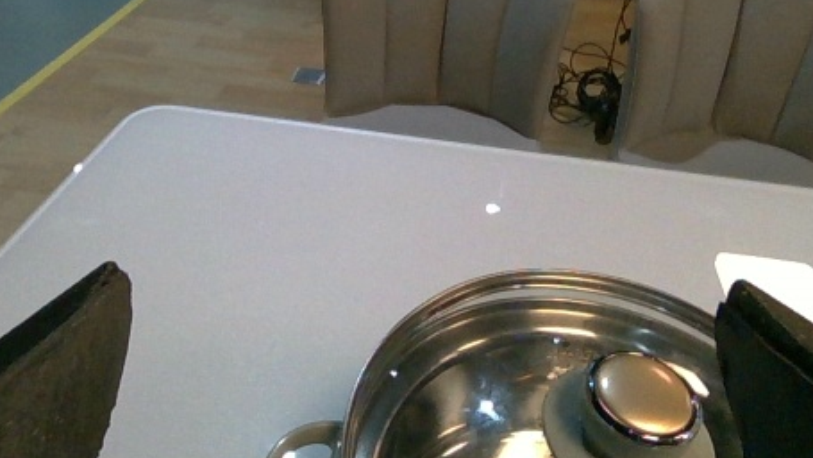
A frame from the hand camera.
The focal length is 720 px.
left or right from the fingertips to the knob at (640, 403): right
approach-axis distance from the jaw tips to the knob at (640, 403) (mm): 111
tool-frame up/down offset to the knob at (640, 403) (mm): 156 down
